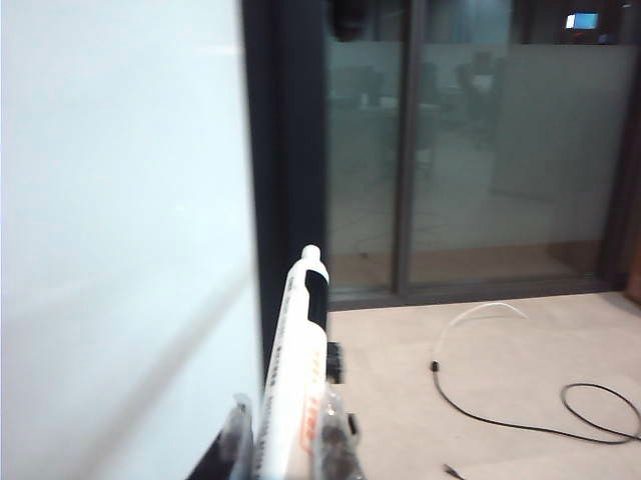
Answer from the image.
The camera is separated from the whiteboard seen at 110,221 by 0.213 m.
The depth of the spot at 476,72 is 1.846 m.
The scene depth at the spot at 596,55 is 1.905 m.
The scene depth at the spot at 49,253 is 0.214 m.
The estimated depth of the spot at 551,219 from the camera is 2.167 m.
From the viewpoint of this photo, the spot at 98,290 is 0.224 m away.
